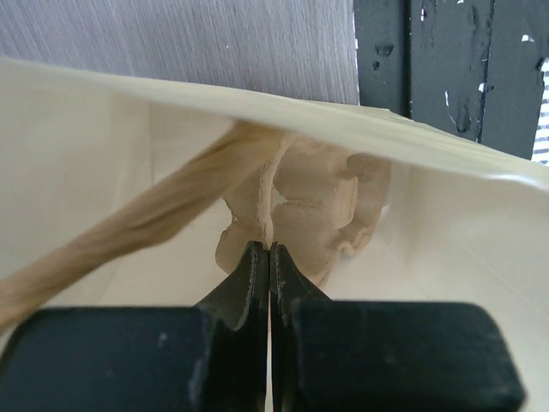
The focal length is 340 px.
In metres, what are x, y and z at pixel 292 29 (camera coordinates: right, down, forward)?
(0.015, -0.147, 0.276)

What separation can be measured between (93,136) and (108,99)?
0.04 metres

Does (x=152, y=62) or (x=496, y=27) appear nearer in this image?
(x=496, y=27)

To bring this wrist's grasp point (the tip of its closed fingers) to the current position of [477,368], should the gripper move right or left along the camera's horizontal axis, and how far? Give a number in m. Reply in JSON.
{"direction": "right", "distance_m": 0.022}

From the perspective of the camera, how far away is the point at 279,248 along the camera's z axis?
0.13 metres

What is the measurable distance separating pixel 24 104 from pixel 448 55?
15.38 inches

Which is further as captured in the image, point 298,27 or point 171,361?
point 298,27

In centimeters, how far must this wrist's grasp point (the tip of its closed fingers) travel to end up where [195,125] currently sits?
20.3

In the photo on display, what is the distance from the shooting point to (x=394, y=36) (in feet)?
0.91

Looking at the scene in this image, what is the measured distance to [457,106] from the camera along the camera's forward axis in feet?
0.95

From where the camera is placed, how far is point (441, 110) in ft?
0.96

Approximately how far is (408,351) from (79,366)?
0.03 meters

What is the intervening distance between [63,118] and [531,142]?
1.426 ft

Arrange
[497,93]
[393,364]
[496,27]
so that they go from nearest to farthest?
[393,364] → [496,27] → [497,93]

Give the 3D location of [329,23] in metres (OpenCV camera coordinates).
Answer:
(0.044, -0.150, 0.272)

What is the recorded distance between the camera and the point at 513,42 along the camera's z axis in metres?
0.26

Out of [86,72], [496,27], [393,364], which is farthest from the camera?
[86,72]

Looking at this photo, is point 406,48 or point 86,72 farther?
point 86,72

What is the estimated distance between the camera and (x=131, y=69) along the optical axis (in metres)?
0.30

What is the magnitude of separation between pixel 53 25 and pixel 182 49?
116mm

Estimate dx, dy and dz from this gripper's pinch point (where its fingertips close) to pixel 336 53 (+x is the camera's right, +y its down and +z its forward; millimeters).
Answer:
(55, -147, 132)

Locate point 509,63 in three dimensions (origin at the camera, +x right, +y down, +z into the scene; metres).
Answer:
(0.189, -0.116, 0.268)

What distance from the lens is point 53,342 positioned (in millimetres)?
32

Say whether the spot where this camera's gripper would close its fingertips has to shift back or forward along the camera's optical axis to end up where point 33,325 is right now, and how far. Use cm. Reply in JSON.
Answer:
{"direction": "back", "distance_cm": 11.6}

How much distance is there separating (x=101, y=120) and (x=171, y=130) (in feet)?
0.23

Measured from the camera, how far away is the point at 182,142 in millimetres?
315

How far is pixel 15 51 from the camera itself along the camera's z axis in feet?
1.01
